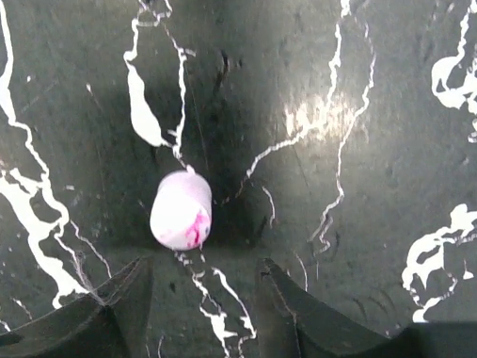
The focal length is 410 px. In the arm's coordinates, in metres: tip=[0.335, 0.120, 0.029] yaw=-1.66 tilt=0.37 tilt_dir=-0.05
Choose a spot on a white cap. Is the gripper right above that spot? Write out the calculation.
White cap: at (182, 204)
Going straight down, the gripper lands at: (203, 244)
Offset right in the picture ≈ -0.005 m
Offset up in the picture ≈ 0.028 m
Picture right, in the arm's axes = (cos(yaw), sin(yaw)) = (cos(-1.66), sin(-1.66)) = (-0.089, -0.996)
Picture up, in the arm's axes = (-sin(yaw), cos(yaw)) = (0.996, -0.089)
Move = offset right · picture right + offset up · picture up = -0.005 · (-0.089, -0.996) + 0.028 · (0.996, -0.089) = (0.028, 0.002) m
Goal = tip + move = (0.335, 0.120) + (0.028, 0.002) = (0.363, 0.122) m
Distance to move = √(0.028² + 0.002²) = 0.028 m
Lined up (within 0.02 m)? 0.028 ≥ 0.02, so no
